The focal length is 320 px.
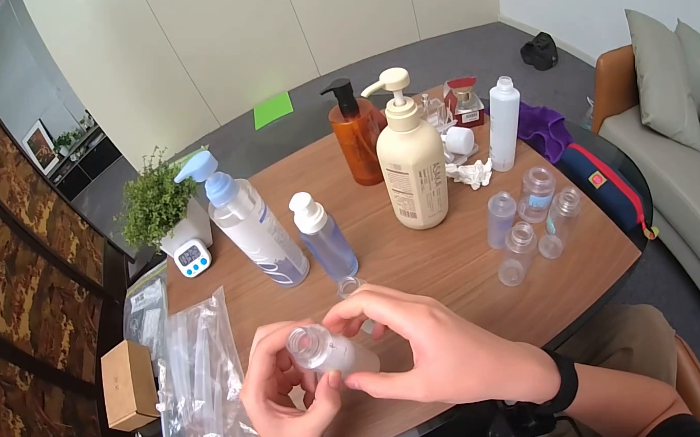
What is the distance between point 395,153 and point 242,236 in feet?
0.682

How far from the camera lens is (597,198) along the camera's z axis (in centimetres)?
39.6

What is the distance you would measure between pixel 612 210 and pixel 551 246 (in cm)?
14.3

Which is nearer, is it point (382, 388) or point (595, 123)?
point (382, 388)

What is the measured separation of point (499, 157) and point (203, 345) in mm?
574

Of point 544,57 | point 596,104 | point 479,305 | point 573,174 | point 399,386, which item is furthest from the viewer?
point 544,57

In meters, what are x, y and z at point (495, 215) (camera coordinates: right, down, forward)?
(0.176, -0.005, 0.355)

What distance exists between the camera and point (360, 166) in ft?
1.734

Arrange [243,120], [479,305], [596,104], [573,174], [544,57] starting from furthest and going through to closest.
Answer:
[243,120], [544,57], [596,104], [573,174], [479,305]

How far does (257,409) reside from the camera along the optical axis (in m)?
0.218

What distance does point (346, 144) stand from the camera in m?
0.501

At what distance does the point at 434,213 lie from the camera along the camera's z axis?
0.424 meters

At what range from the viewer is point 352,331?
11.07 inches

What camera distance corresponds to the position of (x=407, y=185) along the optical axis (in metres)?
0.380

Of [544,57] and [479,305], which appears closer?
[479,305]

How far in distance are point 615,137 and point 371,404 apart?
1127 mm

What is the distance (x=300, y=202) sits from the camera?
0.346 m

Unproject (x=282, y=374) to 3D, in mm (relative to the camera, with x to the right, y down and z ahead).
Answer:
(-66, 147, 267)

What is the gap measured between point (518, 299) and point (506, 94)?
0.283 m

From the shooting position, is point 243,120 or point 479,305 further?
point 243,120

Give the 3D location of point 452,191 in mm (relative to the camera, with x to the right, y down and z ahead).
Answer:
(166, -45, 492)

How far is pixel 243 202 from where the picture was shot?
0.358 m

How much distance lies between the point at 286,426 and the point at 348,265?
9.68 inches
